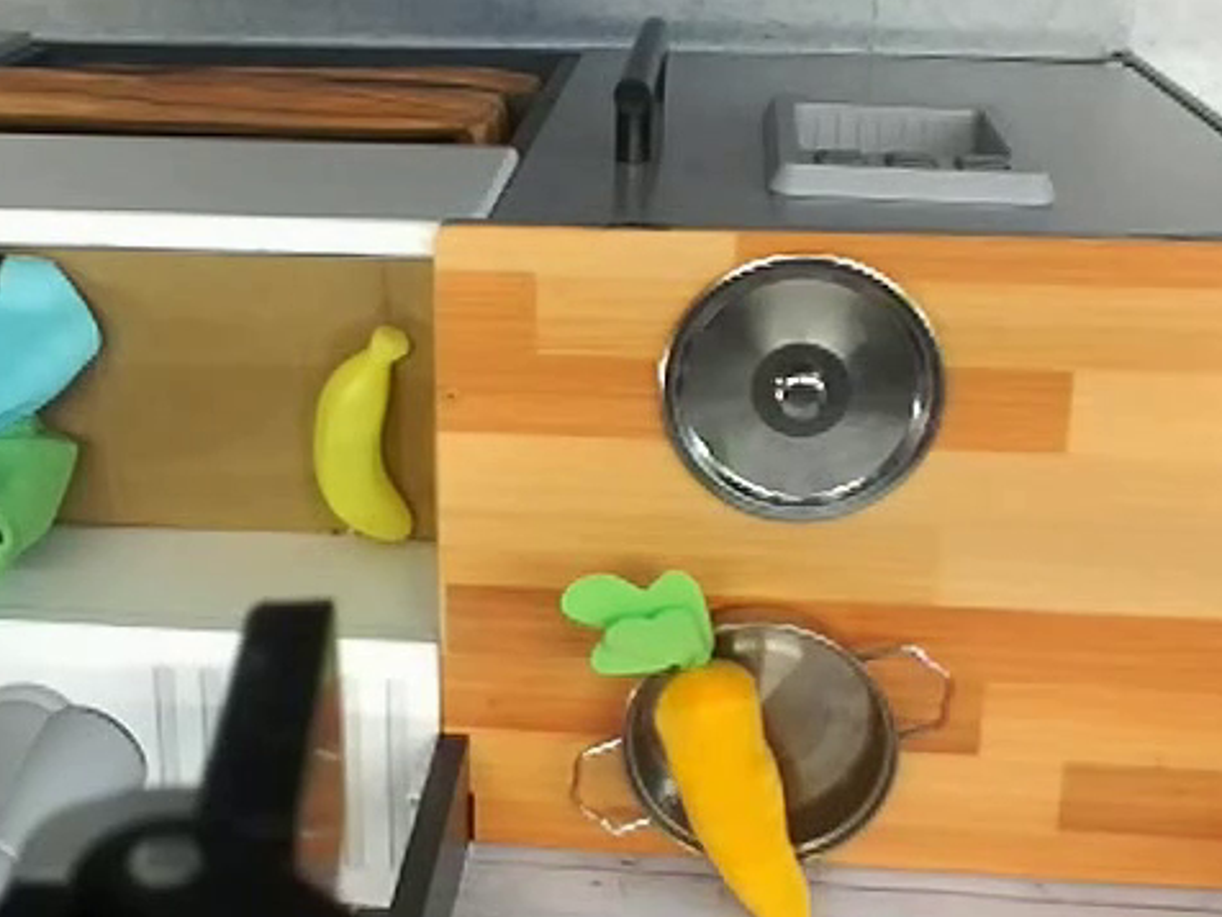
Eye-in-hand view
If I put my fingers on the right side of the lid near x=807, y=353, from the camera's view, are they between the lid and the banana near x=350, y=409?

no

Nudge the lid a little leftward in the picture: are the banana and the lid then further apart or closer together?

closer together

